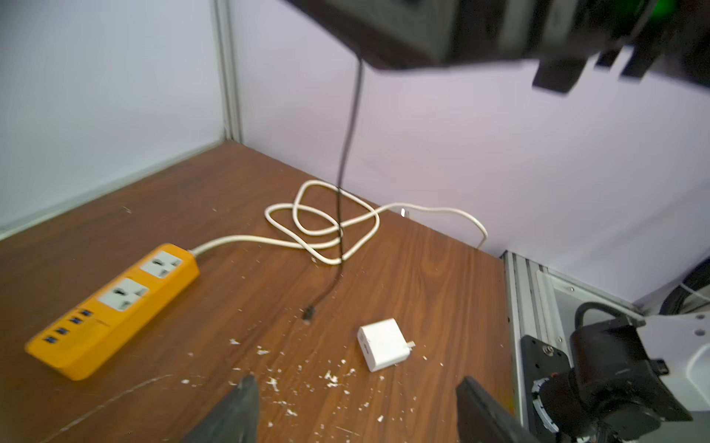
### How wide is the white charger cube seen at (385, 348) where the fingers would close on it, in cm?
About 5.6 centimetres.

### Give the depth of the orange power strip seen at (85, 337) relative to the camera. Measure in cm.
About 24.8 centimetres.

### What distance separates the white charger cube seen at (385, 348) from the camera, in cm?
About 31.5 centimetres.

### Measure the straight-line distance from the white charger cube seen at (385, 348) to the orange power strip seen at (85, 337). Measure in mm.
About 318 millimetres.

